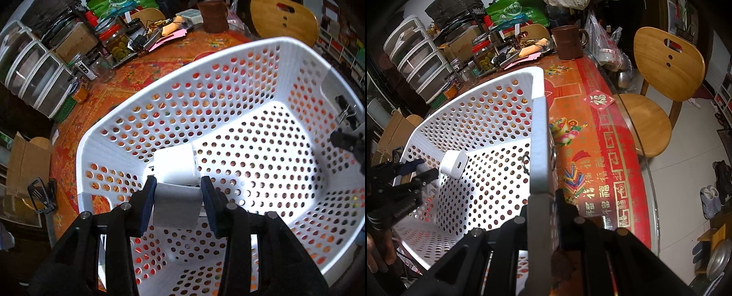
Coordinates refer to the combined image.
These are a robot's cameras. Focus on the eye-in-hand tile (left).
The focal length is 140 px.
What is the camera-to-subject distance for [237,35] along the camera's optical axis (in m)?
0.319

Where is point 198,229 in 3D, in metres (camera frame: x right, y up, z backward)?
(0.027, -0.118, -0.162)

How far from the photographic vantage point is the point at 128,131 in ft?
0.526

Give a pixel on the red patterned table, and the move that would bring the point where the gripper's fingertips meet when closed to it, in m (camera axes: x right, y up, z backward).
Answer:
(141, 67), offset (-0.113, 0.267, -0.251)

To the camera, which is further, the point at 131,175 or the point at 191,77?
the point at 131,175

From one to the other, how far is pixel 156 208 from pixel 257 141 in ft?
0.531

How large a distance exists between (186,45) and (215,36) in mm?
105

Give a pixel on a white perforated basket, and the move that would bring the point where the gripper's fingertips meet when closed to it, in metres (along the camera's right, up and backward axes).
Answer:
(205, 61), offset (0.027, 0.115, 0.011)

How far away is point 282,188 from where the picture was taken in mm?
144

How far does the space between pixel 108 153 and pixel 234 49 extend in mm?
187

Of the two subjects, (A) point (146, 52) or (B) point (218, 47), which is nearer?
(B) point (218, 47)

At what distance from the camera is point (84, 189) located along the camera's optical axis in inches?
4.29

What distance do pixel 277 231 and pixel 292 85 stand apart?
206 mm

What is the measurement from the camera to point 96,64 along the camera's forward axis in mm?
360

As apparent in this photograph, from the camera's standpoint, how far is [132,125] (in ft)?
0.516

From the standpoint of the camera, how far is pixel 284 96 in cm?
17.5

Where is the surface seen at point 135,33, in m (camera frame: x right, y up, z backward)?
(-0.161, 0.411, -0.391)

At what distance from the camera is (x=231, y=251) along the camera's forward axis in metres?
0.043

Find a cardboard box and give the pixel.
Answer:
(25, 164)

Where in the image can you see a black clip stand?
(42, 195)

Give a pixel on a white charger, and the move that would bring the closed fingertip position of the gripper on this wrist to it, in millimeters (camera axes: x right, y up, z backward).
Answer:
(174, 162), offset (-5, 9, -50)

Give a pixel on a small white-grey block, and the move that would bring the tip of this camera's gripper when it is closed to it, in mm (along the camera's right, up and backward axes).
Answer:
[176,209], offset (-1, -23, 19)
